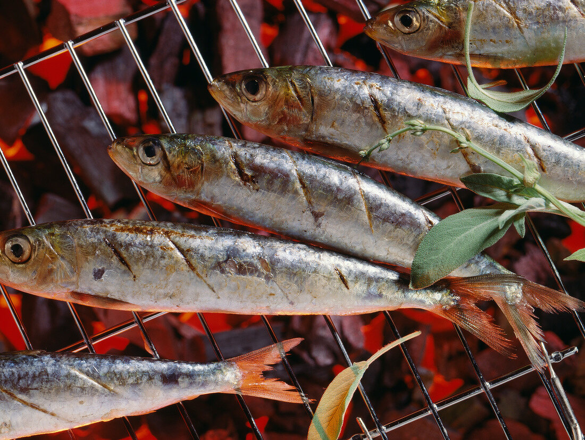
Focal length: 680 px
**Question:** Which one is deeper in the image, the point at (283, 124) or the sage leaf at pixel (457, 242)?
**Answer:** point at (283, 124)

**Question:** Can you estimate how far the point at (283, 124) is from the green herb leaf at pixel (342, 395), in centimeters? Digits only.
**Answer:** 9.4

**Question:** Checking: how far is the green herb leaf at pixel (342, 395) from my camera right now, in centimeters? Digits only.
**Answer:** 22.4

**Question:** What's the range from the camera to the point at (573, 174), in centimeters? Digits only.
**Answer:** 23.9

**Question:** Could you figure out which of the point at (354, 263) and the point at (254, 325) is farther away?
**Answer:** point at (254, 325)

